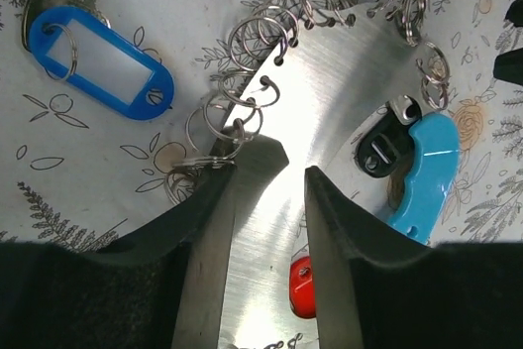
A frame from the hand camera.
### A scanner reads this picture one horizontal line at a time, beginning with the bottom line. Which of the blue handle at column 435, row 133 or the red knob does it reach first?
the red knob

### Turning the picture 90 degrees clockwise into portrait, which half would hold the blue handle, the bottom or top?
bottom

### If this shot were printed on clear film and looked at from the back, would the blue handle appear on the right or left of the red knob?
left

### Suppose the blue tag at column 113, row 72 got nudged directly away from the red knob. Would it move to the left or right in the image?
left

